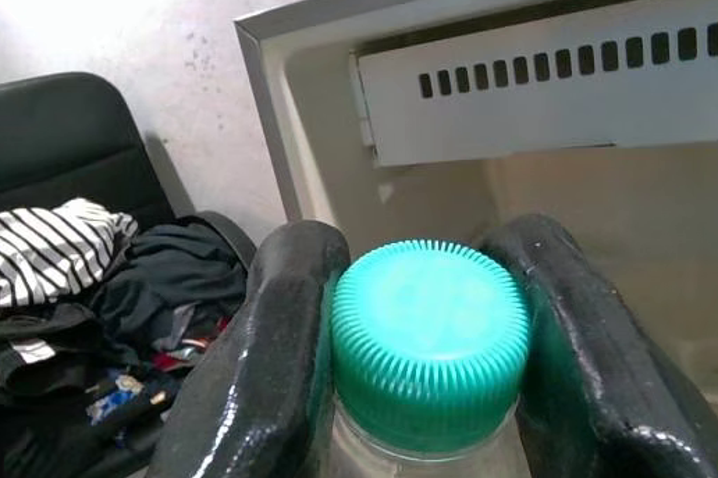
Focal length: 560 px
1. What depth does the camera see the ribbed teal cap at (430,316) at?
About 77mm.
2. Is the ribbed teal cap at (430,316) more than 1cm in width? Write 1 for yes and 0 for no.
1
